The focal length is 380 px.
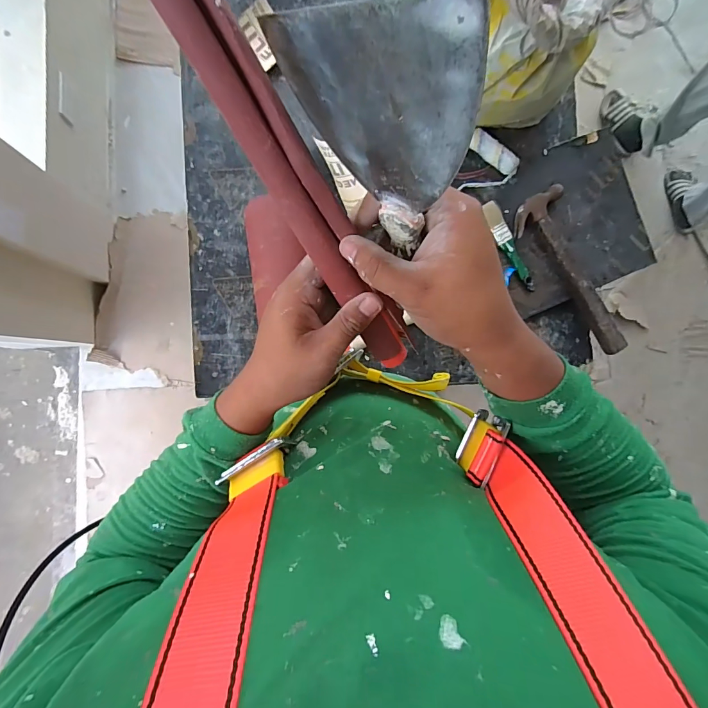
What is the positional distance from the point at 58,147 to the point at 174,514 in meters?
1.26

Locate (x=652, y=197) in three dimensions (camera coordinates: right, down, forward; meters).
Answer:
(1.349, -0.706, 1.716)

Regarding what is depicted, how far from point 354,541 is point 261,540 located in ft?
0.20

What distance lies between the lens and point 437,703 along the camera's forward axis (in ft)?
0.56

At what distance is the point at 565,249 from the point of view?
71.8cm

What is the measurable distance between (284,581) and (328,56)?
0.931ft

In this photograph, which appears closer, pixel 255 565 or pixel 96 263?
pixel 255 565

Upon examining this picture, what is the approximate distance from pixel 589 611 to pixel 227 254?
0.67m

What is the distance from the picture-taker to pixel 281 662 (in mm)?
185

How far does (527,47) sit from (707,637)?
0.68 metres

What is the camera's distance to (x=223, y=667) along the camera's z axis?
0.18 m

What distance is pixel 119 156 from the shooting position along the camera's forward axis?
1.39 m

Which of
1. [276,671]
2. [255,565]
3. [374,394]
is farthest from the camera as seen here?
[374,394]

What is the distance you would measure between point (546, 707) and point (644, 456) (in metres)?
0.23

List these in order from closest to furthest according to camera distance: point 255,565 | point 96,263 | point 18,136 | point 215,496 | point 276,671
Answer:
point 276,671 → point 255,565 → point 215,496 → point 18,136 → point 96,263

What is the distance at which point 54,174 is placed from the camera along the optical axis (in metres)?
1.08

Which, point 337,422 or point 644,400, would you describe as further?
point 644,400

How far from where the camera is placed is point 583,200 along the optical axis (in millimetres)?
757

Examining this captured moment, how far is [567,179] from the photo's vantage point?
2.489 ft

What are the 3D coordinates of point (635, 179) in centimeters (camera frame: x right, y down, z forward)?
(124.4, -77.0, 167.9)

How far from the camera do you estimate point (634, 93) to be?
5.545ft

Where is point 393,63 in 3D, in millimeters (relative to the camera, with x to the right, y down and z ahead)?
(17, -128, 167)

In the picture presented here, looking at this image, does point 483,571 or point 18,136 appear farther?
point 18,136
